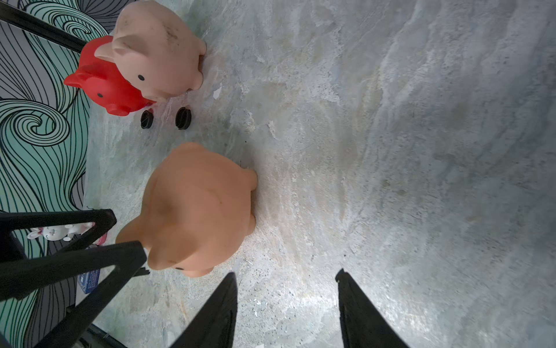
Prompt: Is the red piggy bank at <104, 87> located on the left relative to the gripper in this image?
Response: Yes.

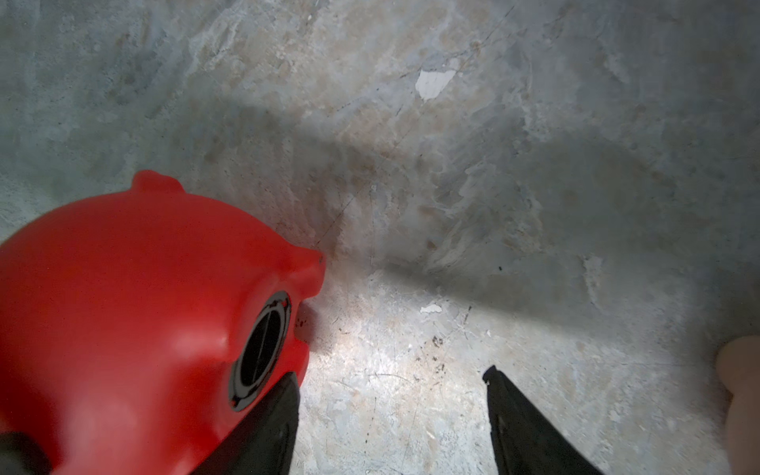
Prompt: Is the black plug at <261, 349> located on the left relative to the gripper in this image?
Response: Yes.

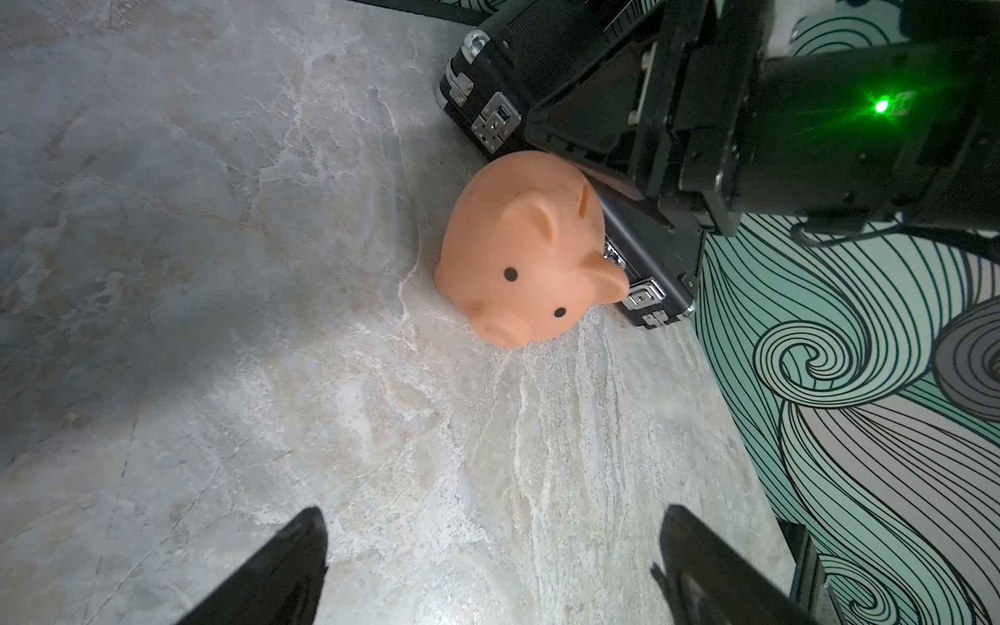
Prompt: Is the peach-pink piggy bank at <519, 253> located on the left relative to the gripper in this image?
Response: No.

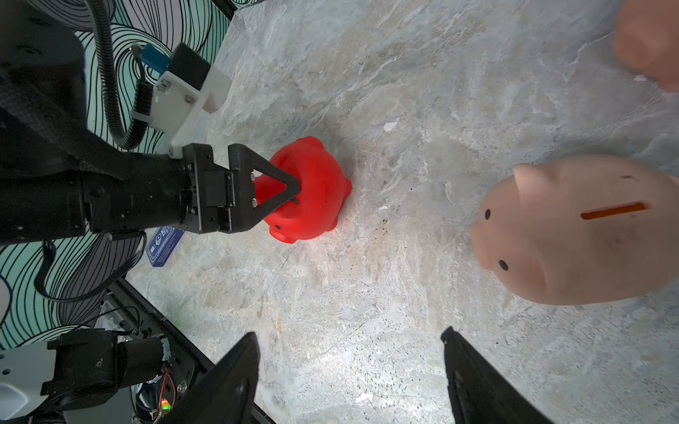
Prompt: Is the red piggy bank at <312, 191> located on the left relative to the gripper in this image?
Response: Yes.

